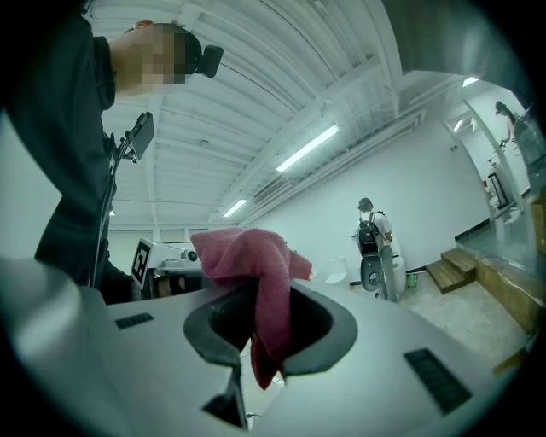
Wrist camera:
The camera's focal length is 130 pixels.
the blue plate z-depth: Blue plate not found.
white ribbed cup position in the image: No white ribbed cup in this image.
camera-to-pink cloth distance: 9 centimetres.
